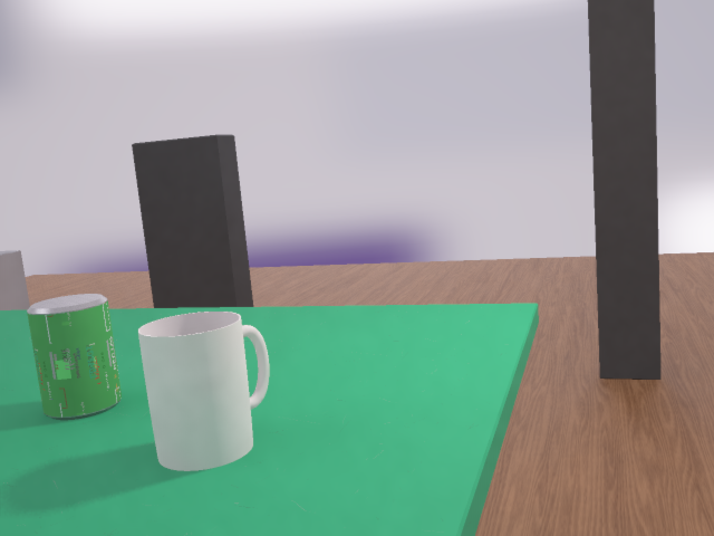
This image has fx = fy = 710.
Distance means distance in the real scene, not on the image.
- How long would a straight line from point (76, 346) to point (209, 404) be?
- 204 millimetres.
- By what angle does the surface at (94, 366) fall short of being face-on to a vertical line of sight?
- 90 degrees.
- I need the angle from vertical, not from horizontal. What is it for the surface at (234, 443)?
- 2 degrees.
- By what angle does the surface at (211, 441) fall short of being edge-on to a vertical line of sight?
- 2 degrees.
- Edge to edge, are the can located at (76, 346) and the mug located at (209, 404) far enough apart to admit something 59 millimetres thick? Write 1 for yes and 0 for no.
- 1
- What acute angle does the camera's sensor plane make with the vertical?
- 9 degrees.
